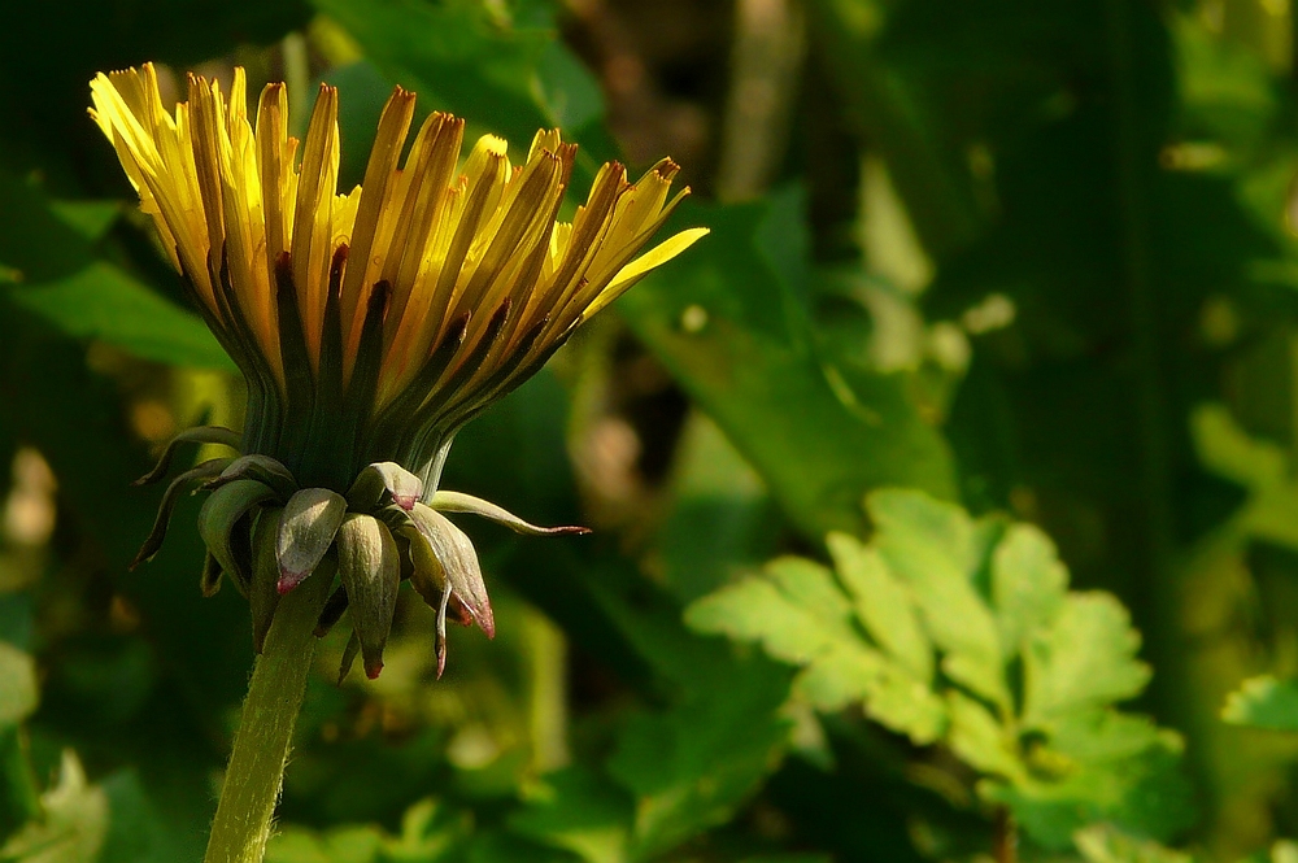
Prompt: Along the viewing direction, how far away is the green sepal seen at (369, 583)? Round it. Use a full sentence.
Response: Seen from the camera, the green sepal seen at (369, 583) lies at a depth of 11 centimetres.

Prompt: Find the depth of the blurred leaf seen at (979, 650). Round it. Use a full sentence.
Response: From the viewpoint of this photo, the blurred leaf seen at (979, 650) is 16 centimetres away.

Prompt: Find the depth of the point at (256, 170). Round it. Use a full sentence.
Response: The range from the camera to the point at (256, 170) is 11 centimetres.

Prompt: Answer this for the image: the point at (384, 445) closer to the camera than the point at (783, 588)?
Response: yes

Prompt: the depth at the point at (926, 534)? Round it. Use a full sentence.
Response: Looking through the camera, the point at (926, 534) is about 16 centimetres away.

